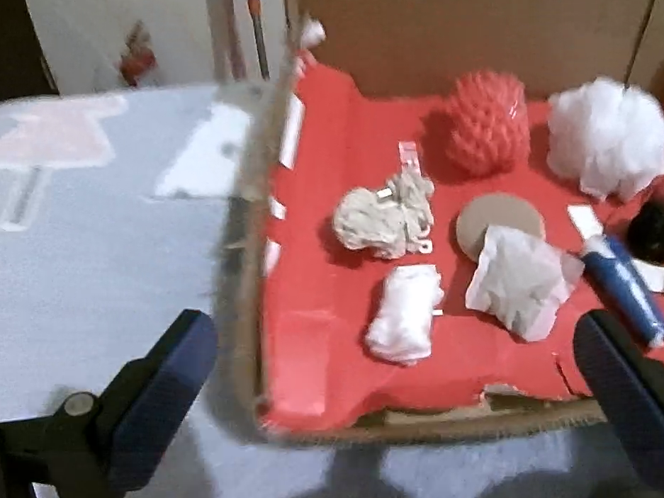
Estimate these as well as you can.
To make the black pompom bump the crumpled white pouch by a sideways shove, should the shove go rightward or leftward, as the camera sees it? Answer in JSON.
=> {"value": "leftward"}
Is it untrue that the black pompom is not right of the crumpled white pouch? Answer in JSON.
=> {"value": "yes"}
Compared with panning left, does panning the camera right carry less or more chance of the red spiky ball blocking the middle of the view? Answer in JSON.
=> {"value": "more"}
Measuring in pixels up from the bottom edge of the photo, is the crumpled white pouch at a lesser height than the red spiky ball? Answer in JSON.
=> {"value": "yes"}
